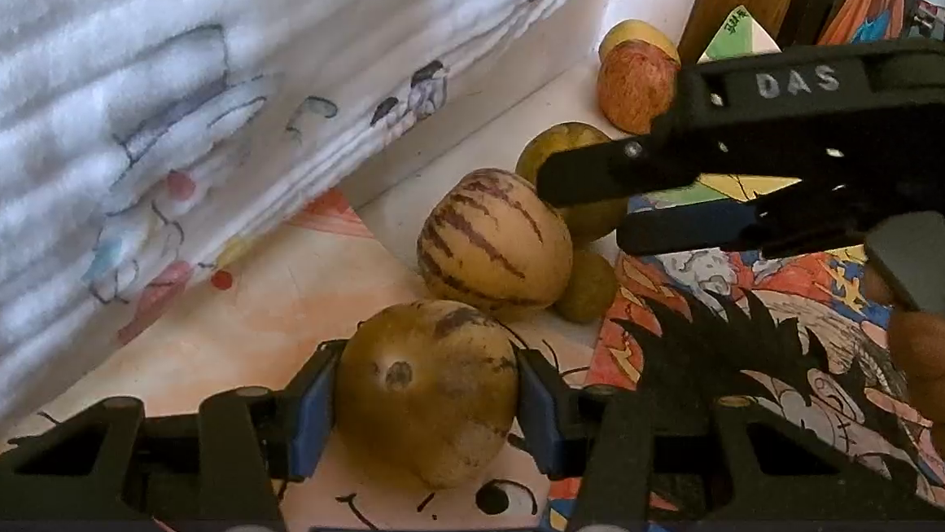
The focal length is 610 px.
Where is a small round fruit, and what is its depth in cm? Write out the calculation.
Position in the image: (586, 286)
Edge pixels: (574, 323), (601, 255)
Span in the image = sqrt((601 - 574)^2 + (323 - 255)^2) = 73 px
True span: about 2.7 cm
Distance = focal length * true span / span in the image = 610 * 2.7 / 73 = 22.6 cm
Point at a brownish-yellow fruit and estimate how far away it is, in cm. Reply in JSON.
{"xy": [427, 392], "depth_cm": 12.3}
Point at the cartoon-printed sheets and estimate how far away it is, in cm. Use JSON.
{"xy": [787, 355], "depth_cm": 23.1}
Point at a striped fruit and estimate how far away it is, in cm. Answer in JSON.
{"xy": [495, 241], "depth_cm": 18.6}
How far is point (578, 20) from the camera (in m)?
0.40
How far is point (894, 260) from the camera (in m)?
0.14
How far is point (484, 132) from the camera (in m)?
0.32
